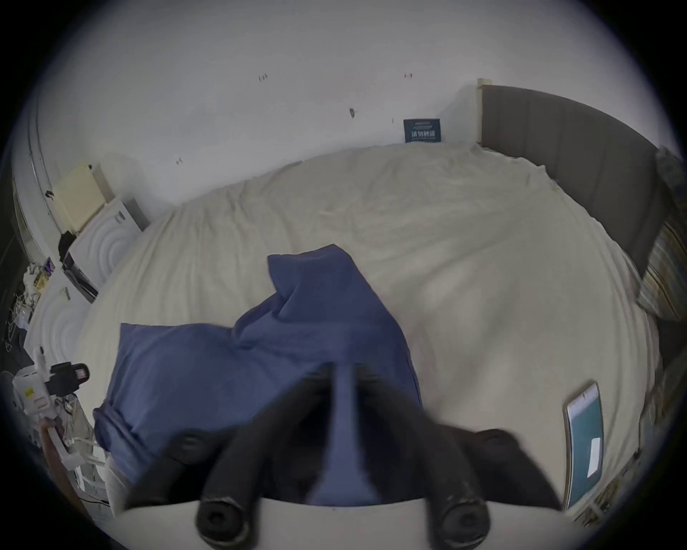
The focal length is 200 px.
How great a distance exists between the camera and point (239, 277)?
339mm

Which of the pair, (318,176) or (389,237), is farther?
(318,176)

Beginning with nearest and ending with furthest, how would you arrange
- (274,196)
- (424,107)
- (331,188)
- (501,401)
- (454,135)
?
(501,401) → (331,188) → (274,196) → (424,107) → (454,135)

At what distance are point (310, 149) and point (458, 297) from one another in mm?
907

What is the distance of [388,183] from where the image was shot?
461mm

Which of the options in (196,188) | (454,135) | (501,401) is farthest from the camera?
(196,188)

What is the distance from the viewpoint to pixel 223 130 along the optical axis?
0.71m

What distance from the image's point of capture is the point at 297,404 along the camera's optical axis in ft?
0.21

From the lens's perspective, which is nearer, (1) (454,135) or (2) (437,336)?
(2) (437,336)

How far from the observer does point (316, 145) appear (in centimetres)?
81.2

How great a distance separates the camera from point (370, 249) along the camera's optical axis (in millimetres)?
316

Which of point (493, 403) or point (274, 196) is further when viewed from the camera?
point (274, 196)

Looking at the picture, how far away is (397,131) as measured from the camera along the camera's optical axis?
75.6 cm

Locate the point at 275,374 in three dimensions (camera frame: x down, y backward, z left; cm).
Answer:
(10.6, -19.3, 7.3)

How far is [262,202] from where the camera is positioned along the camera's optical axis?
1.781 ft

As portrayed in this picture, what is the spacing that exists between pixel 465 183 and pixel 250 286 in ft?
1.68

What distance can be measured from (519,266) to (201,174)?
135.5 centimetres

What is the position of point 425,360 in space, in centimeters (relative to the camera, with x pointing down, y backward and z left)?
(9.0, -19.4, -8.8)

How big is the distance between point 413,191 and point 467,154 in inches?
14.60

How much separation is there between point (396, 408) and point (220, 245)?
19.71 inches

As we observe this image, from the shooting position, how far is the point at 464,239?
0.935ft

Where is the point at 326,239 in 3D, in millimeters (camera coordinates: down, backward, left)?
(-65, -358, 31)

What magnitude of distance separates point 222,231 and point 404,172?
0.52 meters
